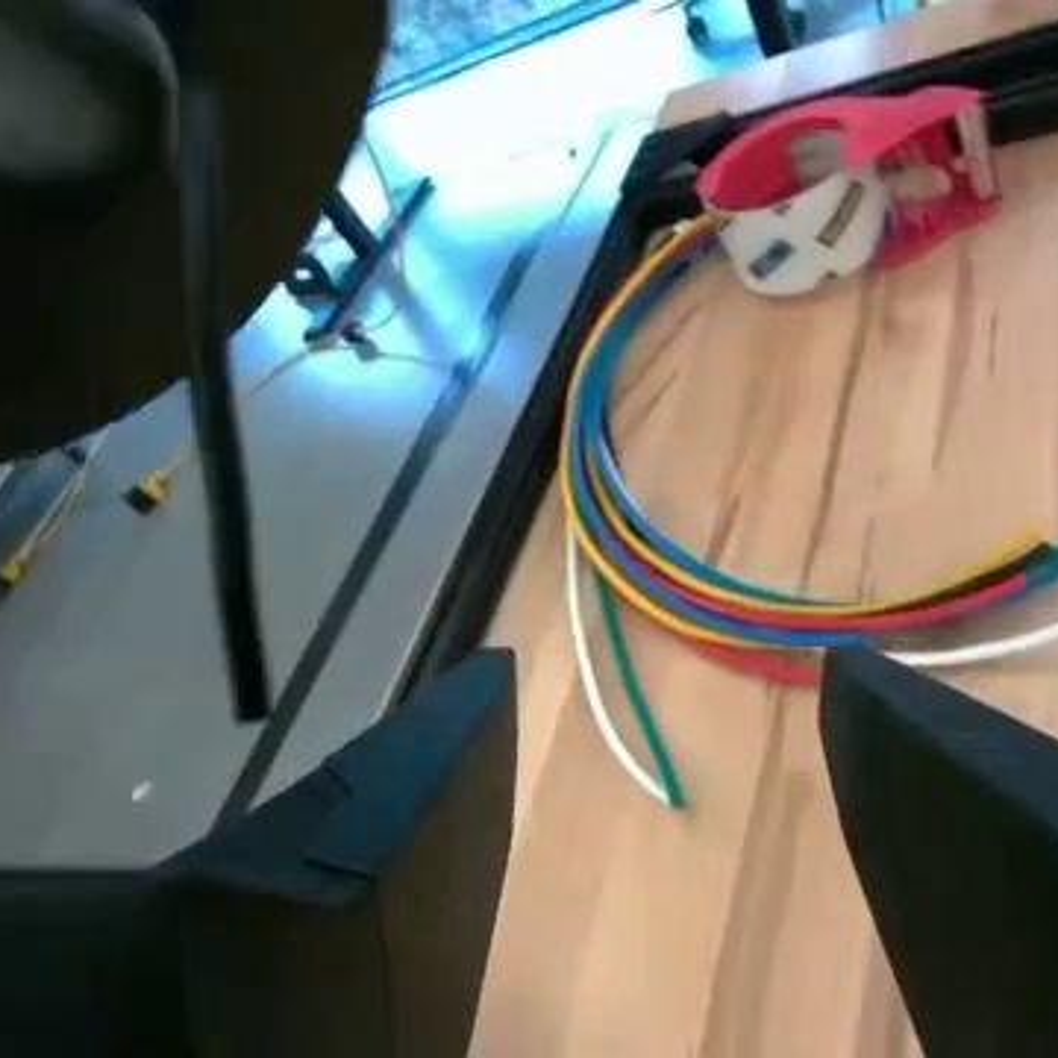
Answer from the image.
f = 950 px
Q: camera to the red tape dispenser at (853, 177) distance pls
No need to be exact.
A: roughly 43 cm
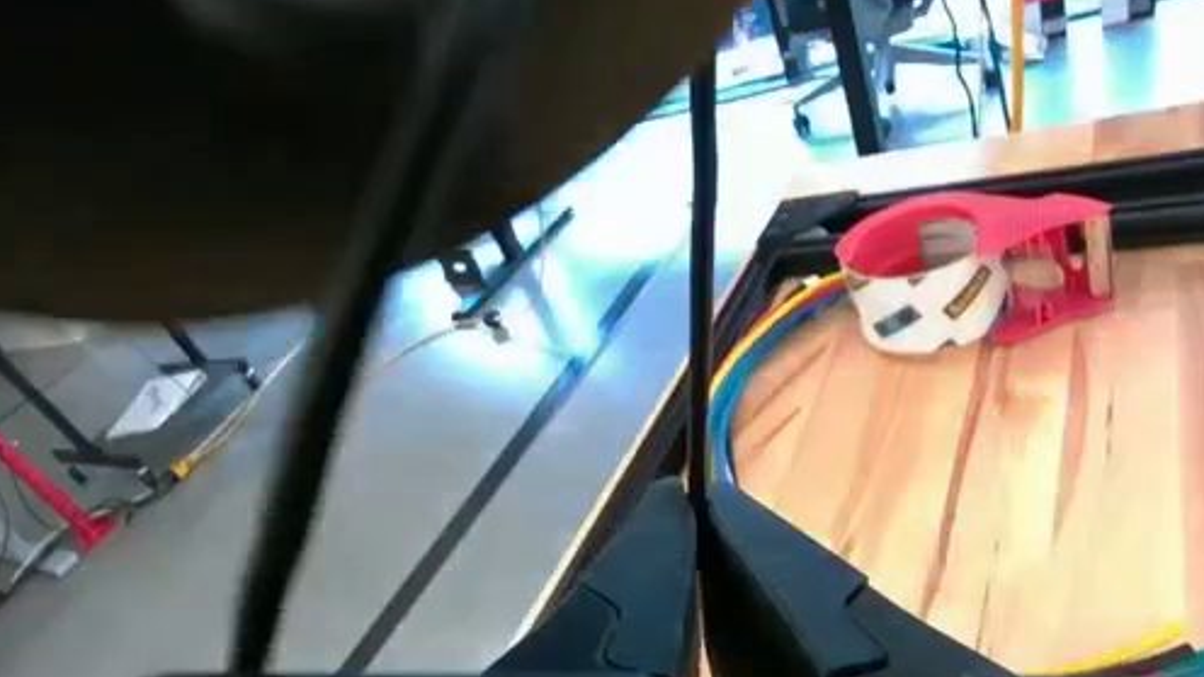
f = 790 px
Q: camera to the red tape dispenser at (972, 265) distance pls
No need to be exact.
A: roughly 40 cm
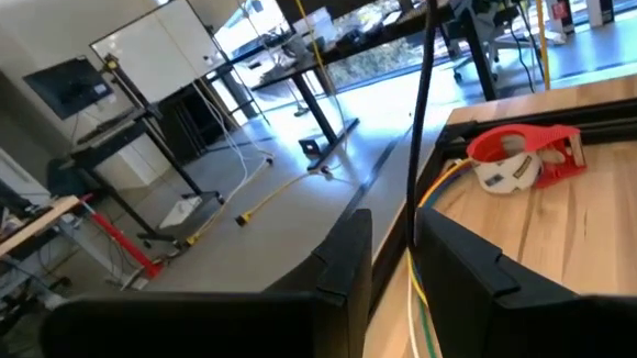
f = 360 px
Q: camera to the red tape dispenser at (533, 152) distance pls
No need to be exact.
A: roughly 43 cm
